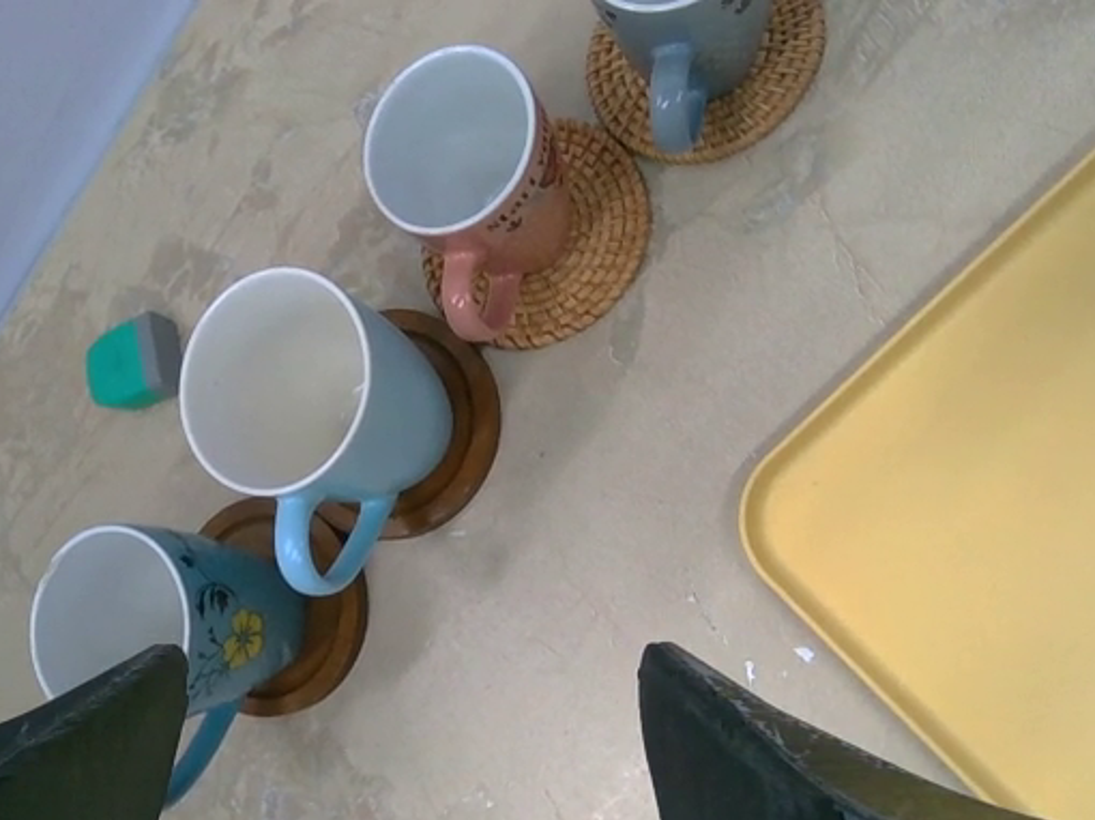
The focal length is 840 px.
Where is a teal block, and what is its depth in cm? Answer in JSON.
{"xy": [132, 359], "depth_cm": 44.5}
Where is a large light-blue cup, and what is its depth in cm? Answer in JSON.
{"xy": [305, 398], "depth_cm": 36.5}
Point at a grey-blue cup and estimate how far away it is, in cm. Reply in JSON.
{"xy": [683, 33], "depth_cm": 28.2}
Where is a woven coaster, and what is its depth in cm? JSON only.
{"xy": [587, 226], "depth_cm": 36.7}
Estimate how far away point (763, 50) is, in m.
0.344
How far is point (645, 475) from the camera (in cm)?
35.7
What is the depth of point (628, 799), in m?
0.351
